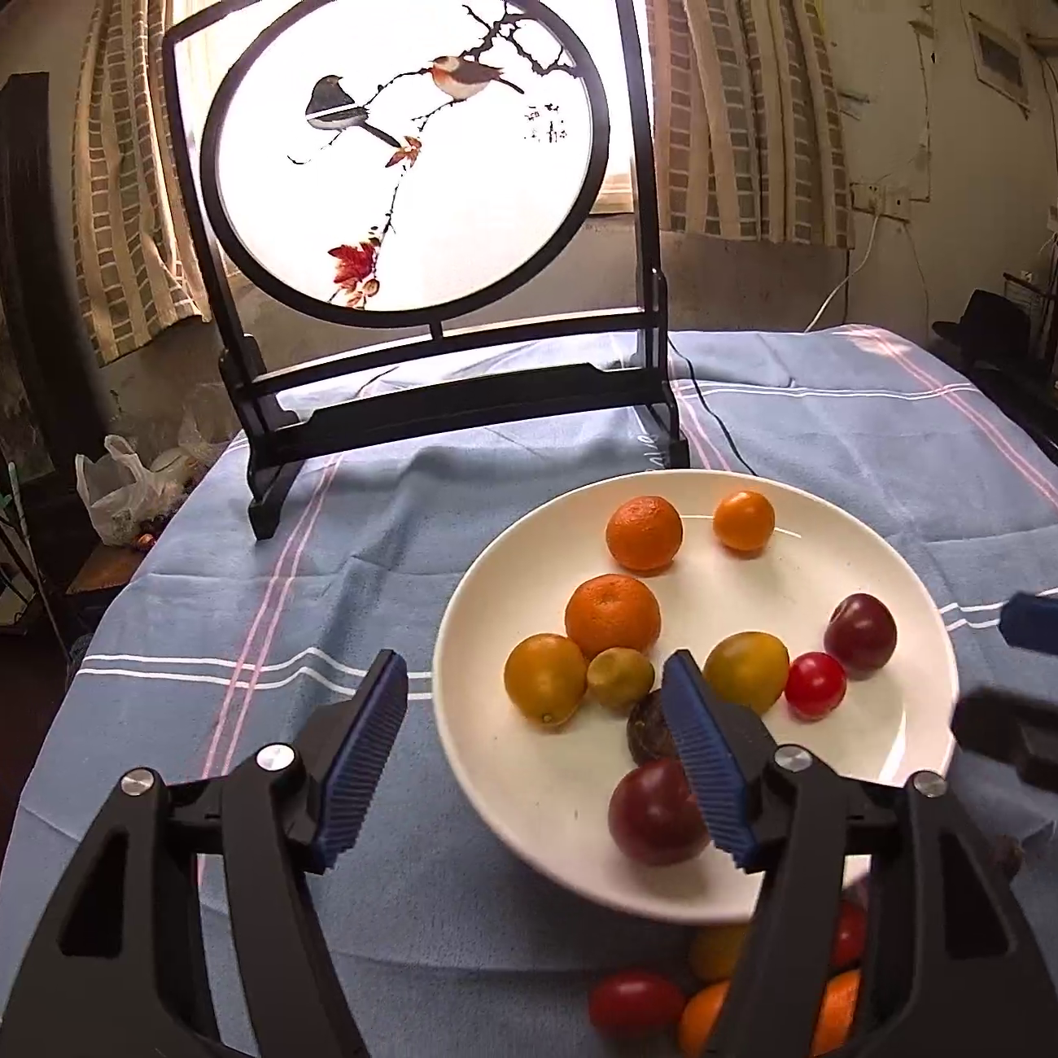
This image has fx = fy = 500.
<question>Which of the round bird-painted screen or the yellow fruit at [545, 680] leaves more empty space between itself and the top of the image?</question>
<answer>The yellow fruit</answer>
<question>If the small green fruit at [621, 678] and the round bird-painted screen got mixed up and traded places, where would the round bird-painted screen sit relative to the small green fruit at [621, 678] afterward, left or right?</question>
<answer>Right</answer>
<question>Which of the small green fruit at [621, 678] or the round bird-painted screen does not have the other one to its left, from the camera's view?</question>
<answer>The round bird-painted screen</answer>
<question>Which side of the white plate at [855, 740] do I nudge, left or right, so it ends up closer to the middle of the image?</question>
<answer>Right</answer>
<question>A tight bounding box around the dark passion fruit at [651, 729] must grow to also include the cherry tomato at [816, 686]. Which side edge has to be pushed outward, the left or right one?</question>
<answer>Right</answer>
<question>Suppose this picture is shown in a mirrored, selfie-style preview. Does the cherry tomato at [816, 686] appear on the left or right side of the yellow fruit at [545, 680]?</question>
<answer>Left</answer>
